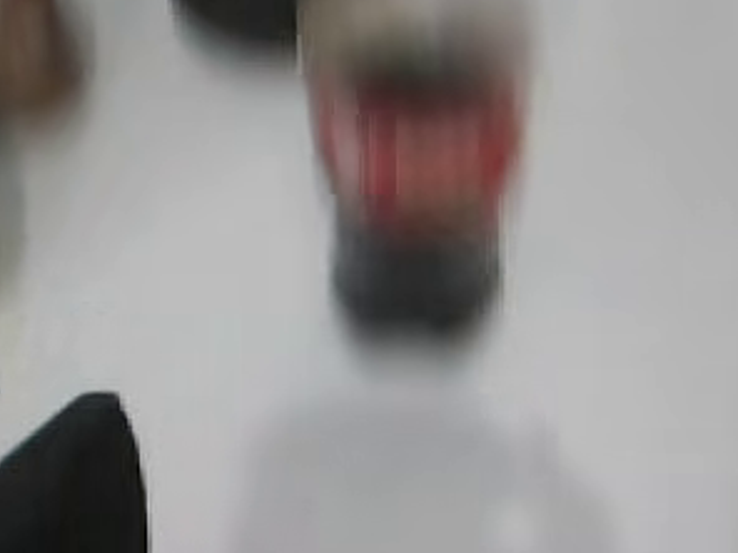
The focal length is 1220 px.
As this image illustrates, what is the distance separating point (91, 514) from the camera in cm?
10.9

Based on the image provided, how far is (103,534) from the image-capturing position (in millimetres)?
112

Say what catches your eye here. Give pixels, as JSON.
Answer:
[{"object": "cola", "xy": [417, 135]}]

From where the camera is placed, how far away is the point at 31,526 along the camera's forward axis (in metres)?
0.098

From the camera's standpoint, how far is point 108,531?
11.3 cm

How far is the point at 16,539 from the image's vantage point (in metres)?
0.096
